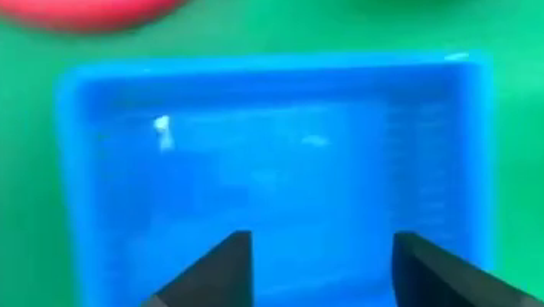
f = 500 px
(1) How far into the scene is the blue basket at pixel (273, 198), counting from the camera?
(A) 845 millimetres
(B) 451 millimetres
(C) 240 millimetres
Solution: (C)
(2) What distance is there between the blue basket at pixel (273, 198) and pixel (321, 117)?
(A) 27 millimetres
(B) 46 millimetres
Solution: (B)
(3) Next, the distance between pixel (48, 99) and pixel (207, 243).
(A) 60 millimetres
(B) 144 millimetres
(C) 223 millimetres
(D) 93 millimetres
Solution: (D)
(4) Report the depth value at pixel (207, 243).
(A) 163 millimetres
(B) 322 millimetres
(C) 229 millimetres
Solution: (C)
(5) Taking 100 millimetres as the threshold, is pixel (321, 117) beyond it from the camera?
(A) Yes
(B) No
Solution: (A)
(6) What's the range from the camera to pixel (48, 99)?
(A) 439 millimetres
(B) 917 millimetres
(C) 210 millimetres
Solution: (C)
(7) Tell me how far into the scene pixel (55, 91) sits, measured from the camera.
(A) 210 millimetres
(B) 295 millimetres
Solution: (A)
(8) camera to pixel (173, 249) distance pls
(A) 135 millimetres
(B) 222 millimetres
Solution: (B)
